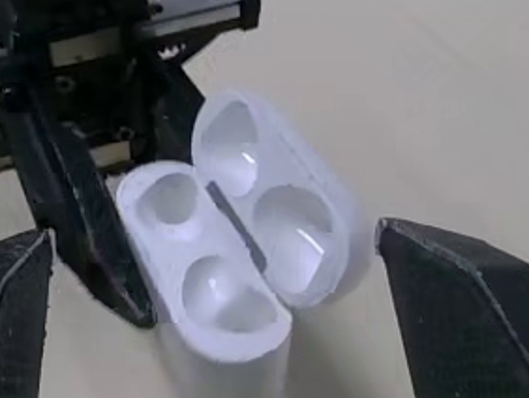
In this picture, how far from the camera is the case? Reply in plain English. Looks like 13.2 cm.
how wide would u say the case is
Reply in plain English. Around 4.0 cm, I'd say.
